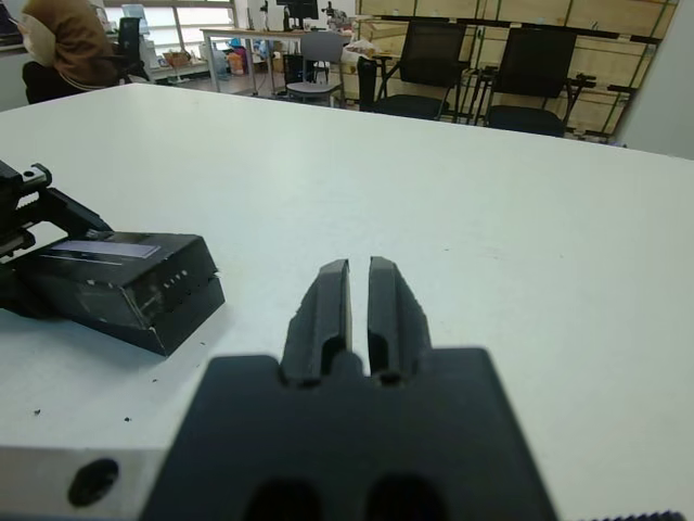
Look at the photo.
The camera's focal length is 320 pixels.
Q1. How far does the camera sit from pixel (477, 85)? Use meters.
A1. 2.270 m

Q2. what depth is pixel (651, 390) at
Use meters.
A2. 0.170 m

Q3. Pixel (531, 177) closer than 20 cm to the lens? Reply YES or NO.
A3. NO

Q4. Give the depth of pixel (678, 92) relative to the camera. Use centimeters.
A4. 185.2 cm

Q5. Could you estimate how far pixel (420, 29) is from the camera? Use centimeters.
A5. 231.8 cm

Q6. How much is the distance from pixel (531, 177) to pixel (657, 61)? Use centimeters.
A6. 258.7 cm

